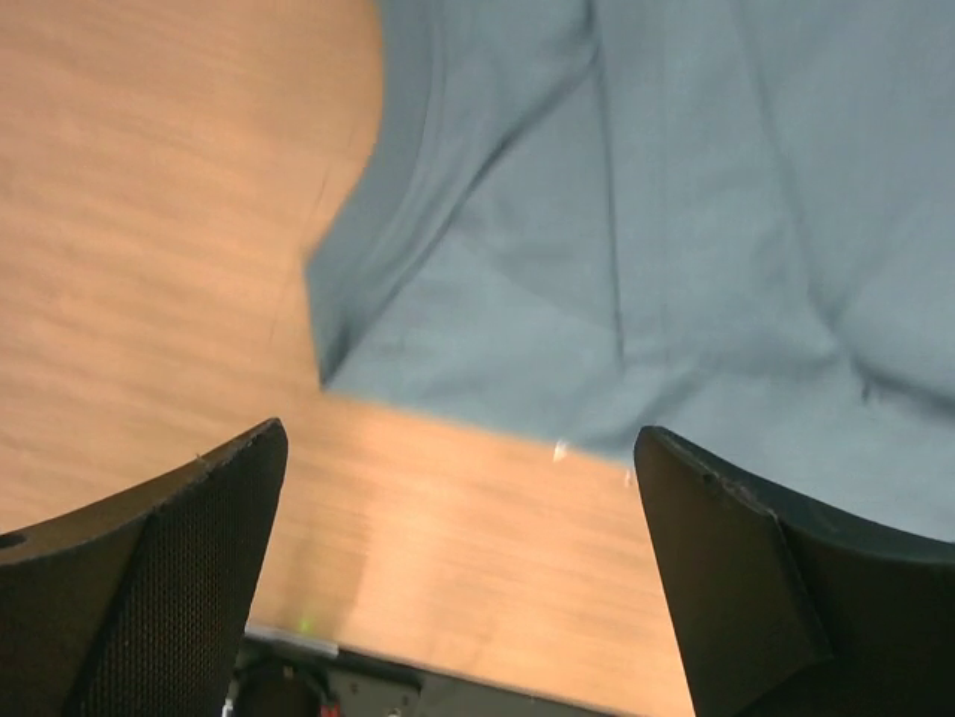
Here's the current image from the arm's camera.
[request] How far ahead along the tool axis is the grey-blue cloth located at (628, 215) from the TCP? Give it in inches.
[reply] 6.0 inches
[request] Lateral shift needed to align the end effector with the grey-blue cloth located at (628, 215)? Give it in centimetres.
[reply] Right: 7.7 centimetres
